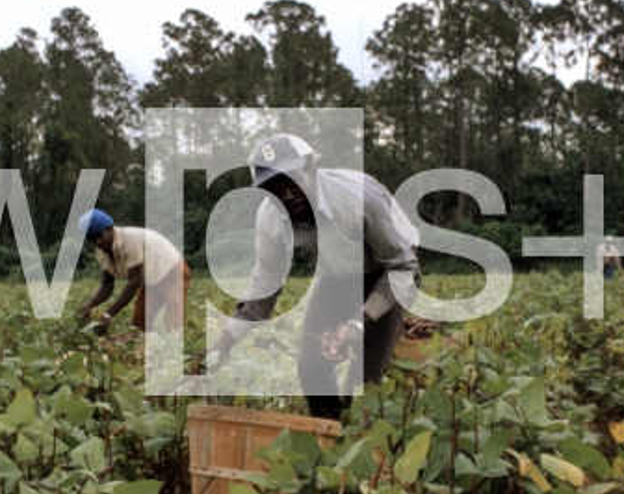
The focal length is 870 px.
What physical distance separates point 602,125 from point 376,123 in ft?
36.8

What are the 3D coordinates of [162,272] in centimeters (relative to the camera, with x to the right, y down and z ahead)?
(-121, 20, 699)

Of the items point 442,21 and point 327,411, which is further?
point 442,21

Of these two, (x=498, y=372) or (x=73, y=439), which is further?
(x=498, y=372)

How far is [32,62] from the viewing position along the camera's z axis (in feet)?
138

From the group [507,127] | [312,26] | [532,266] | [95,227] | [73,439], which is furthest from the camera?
[507,127]

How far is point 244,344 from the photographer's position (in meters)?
4.63

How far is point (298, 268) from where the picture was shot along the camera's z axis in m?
29.0

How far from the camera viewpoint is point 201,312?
8.41 m

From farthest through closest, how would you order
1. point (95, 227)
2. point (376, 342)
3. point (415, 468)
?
point (95, 227) → point (376, 342) → point (415, 468)

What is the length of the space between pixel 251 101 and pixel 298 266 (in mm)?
13397

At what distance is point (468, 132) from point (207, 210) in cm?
1658

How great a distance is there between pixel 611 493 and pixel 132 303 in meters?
4.88

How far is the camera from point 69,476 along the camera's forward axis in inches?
70.7

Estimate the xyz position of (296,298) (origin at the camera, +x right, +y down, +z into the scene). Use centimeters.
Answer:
(-24, 76, 1304)

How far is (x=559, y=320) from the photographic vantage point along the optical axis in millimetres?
6447

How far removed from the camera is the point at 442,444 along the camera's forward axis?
2.17m

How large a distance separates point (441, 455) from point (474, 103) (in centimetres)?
4544

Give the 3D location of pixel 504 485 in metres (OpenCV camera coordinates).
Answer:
(0.47, 0.59, 2.17)

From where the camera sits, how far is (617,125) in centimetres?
4350

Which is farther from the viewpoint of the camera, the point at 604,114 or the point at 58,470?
the point at 604,114

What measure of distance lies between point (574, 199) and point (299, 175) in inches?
1426

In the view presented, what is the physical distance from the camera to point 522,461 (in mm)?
1985
